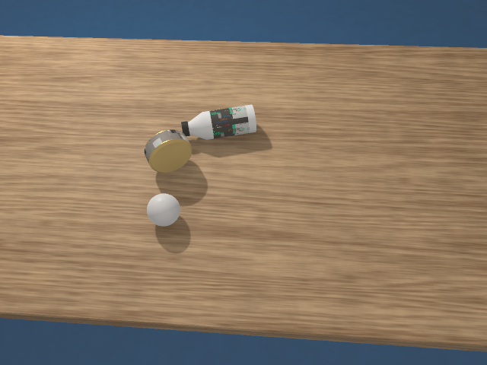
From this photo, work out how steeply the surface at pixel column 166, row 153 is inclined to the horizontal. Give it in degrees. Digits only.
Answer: 90
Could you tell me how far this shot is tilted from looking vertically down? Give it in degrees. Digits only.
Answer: 36
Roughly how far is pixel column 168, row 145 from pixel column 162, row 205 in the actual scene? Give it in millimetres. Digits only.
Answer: 115
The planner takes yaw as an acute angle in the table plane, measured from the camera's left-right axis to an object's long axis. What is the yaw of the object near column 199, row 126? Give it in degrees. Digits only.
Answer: 11
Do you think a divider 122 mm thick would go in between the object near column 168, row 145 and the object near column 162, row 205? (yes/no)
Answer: no
